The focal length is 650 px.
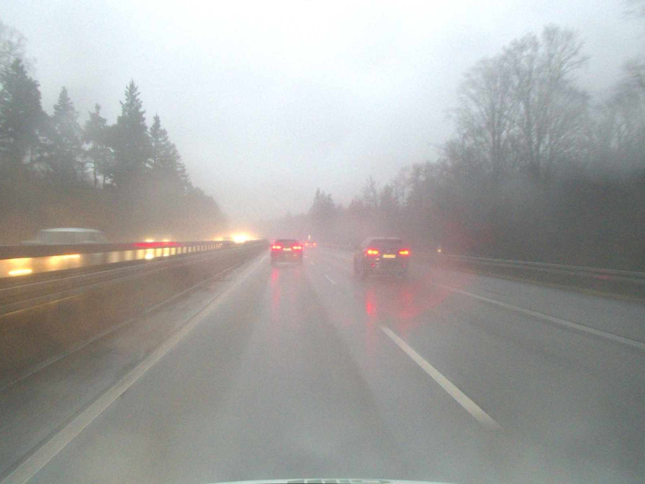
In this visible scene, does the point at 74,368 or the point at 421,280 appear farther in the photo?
the point at 421,280

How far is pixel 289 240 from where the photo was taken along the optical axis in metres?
36.5

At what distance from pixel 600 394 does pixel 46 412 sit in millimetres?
5424

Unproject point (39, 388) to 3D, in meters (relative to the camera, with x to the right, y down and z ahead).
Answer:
(-2.96, 1.46, 6.75)

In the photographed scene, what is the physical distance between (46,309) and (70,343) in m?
2.20

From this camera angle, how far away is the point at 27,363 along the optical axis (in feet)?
22.4

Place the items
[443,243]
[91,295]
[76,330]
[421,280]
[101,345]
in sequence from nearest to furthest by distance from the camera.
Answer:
[76,330] → [101,345] → [91,295] → [421,280] → [443,243]

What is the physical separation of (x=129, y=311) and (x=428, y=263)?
49.2 ft

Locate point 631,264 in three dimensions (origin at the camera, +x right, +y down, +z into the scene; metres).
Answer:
(12.29, 0.86, 26.23)

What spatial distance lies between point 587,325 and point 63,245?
1587 centimetres

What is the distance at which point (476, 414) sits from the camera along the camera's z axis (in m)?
6.07

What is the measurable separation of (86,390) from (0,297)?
88.1 inches

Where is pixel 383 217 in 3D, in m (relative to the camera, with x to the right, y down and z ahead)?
(2.28, -0.88, 24.54)

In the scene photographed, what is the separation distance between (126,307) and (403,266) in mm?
14572

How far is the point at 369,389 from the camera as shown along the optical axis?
6.77 m

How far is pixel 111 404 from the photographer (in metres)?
6.09

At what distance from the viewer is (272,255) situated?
120 feet

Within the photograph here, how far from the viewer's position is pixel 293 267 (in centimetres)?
3646

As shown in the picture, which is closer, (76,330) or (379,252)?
(76,330)

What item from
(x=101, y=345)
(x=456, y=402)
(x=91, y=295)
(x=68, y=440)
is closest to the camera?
(x=68, y=440)

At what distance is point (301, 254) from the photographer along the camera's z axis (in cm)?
3646

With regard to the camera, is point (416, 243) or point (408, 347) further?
point (416, 243)

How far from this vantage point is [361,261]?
80.3 feet
